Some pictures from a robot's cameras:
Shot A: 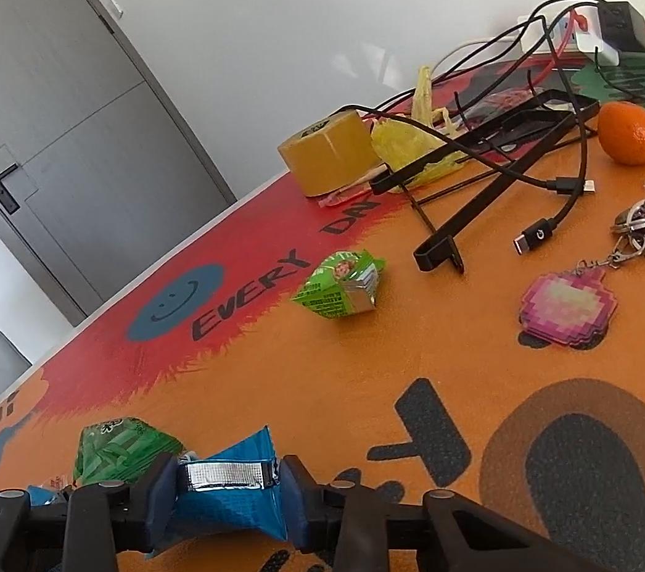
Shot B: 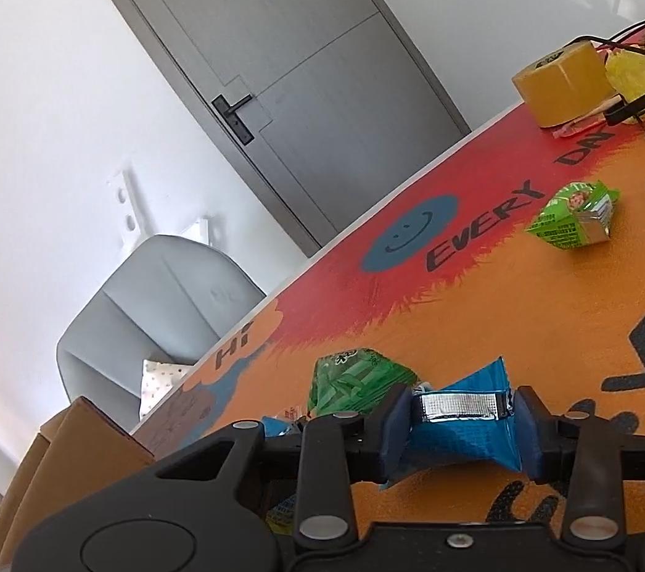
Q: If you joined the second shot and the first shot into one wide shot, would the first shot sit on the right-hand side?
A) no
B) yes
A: B
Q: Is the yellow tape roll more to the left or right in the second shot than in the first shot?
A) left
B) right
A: B
